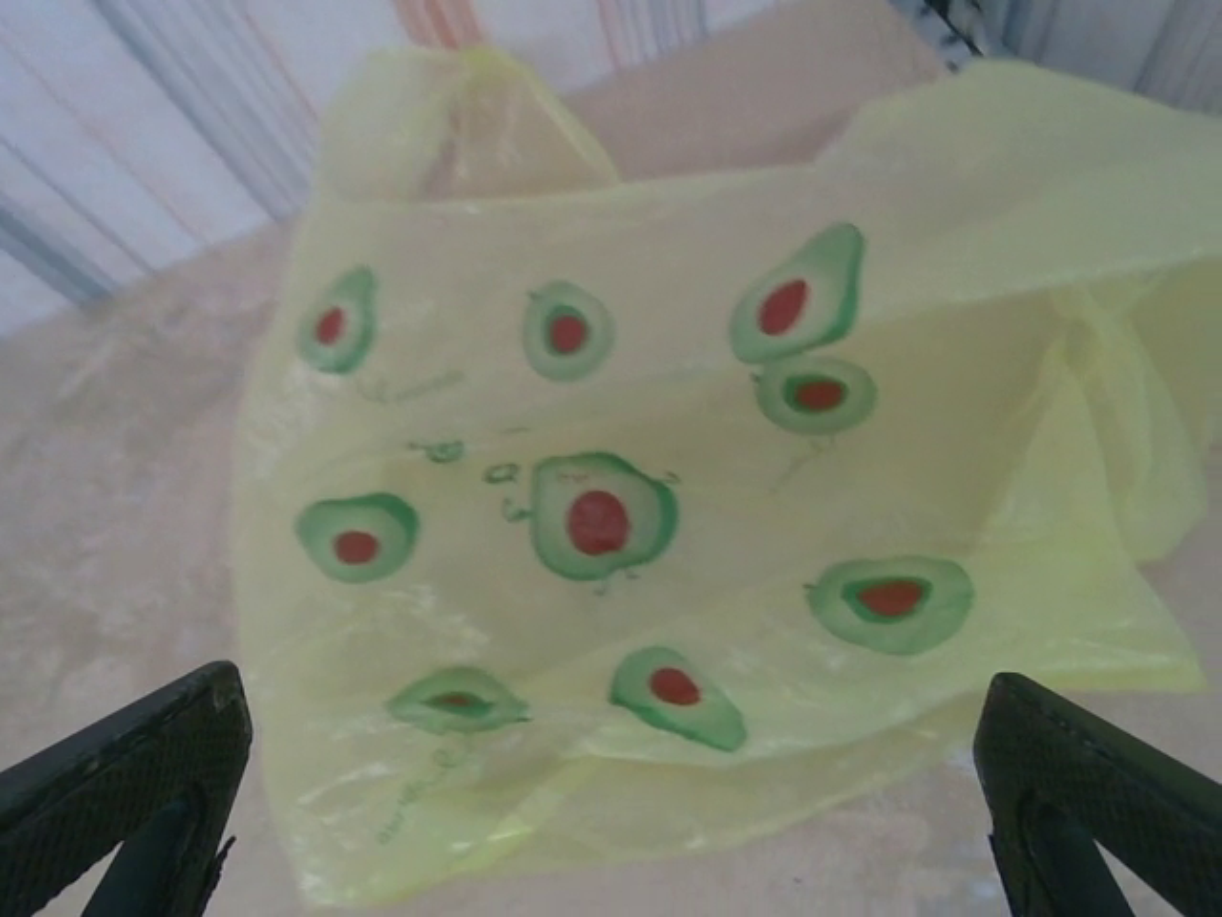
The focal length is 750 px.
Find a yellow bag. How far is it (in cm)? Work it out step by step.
Location: (631, 516)
Endpoints: (237, 477), (1201, 477)
Size in pixels = 1201 - 237 = 964 px
Actual size ~ 37.4 cm
Distance from the camera = focal length * actual size / size in pixels = 750 * 37.4 / 964 = 29.1 cm
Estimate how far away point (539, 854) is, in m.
0.274
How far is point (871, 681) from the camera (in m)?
0.244
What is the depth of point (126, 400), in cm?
42.2
